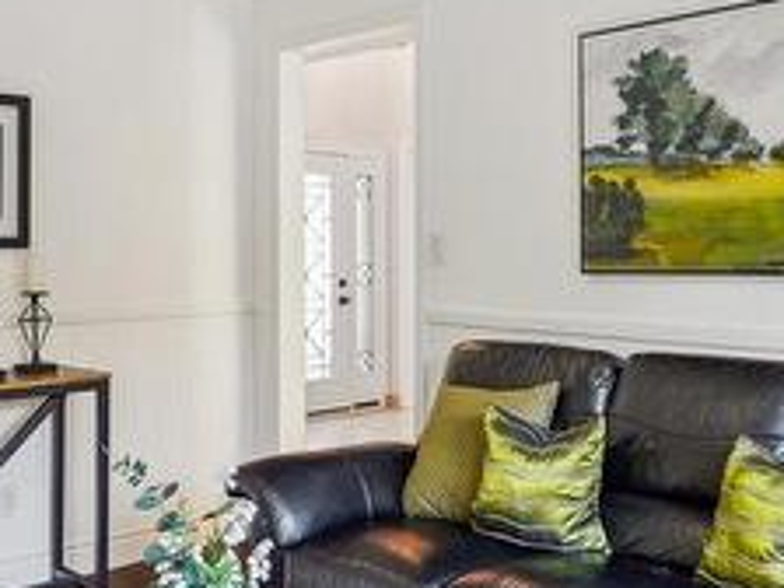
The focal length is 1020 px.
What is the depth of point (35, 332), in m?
3.834
